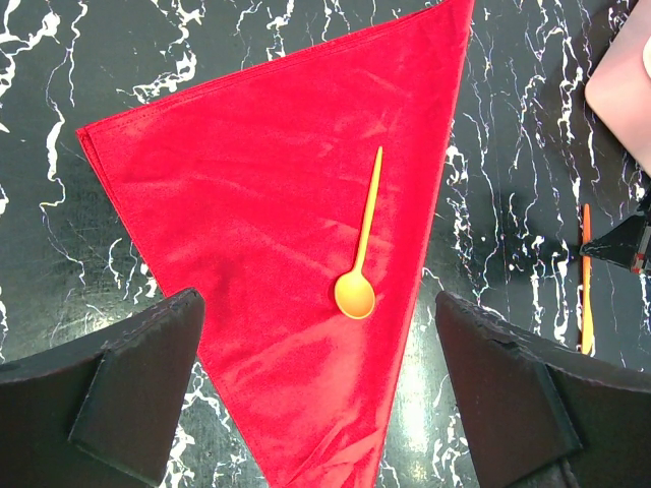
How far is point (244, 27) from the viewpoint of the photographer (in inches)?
14.80

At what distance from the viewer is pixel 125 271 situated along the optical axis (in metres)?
0.317

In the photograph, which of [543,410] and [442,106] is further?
[442,106]

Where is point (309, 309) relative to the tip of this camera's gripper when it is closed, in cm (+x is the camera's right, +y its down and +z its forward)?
(-1.4, 3.7, 21.4)

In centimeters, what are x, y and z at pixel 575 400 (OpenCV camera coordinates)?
(4.4, 2.7, 7.0)

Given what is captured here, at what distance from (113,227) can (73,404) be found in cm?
28.2

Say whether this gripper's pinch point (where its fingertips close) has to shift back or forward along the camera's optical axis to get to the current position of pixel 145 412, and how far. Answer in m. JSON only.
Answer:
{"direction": "back", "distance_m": 0.050}

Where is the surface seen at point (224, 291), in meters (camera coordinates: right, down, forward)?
(-0.088, 0.037, 0.340)

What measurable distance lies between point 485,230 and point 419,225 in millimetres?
91

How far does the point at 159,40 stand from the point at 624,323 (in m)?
0.619

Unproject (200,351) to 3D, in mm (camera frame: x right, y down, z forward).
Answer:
(-104, 86, 327)

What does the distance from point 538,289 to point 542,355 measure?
16.74 inches

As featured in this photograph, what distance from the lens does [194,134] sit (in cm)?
34.7

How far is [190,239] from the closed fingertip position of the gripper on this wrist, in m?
0.219

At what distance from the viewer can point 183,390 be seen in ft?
0.417

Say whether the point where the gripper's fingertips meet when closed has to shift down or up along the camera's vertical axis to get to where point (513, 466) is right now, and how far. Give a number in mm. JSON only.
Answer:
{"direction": "down", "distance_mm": 31}

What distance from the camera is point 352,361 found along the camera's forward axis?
37.1cm

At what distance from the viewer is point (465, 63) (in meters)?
0.464

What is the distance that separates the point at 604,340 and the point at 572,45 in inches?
15.46

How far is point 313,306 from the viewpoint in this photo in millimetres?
365

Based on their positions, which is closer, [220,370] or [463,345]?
[463,345]

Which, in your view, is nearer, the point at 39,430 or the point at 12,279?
the point at 39,430

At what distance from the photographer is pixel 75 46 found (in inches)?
12.75

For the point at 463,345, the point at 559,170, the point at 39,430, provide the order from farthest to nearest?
the point at 559,170
the point at 463,345
the point at 39,430

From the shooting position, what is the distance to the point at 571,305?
47.5cm

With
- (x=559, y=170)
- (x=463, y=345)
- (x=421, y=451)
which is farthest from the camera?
(x=559, y=170)
